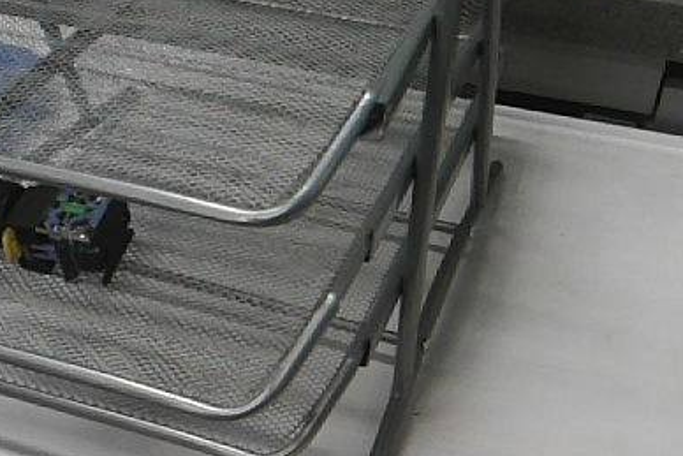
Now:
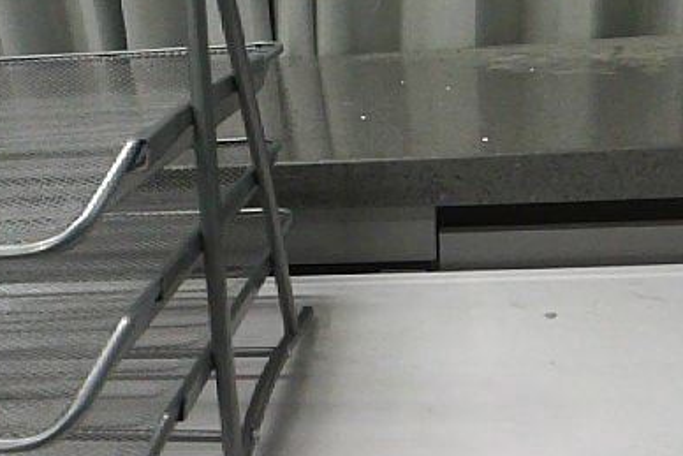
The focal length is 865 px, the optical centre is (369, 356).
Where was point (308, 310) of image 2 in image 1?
[498, 166]
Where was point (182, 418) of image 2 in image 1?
[365, 363]
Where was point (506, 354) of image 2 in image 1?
out of view
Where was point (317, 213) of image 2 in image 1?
[531, 40]
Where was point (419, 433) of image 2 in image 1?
[593, 369]
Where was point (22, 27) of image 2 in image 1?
out of view
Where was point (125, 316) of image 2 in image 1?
[330, 282]
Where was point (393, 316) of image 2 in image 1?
[589, 189]
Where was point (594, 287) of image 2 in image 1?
out of view
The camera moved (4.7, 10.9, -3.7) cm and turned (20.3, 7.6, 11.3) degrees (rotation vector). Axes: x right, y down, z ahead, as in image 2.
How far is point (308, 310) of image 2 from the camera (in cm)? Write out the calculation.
Same point in image 1: (498, 166)
Lens distortion: small
Corrected for the turn = (498, 166) rotated by (-20.3, -7.6, -11.3) degrees = (372, 465)
Shift in y = 465 - 310 = 155 px
Pixels from centre = 465 - 356 = 109 px
Depth = (focal length × move down - pixels from centre × move ahead) / shift = (865 × 10.9 - 109 × (-3.7)) / 155 = (9428.5 - (-403.3)) / 155 = 9831.8 / 155 = 63.4 cm
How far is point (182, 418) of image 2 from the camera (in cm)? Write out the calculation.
Same point in image 1: (365, 363)
Lens distortion: small
Corrected for the turn = (365, 363) rotated by (-20.3, -7.6, -11.3) degrees = (278, 697)
Shift in y = 697 - 418 = 279 px
Pixels from centre = 697 - 356 = 341 px
Depth = (focal length × move down - pixels from centre × move ahead) / shift = (865 × 10.9 - 341 × (-3.7)) / 279 = (9428.5 - (-1261.7)) / 279 = 10690.2 / 279 = 38.3 cm
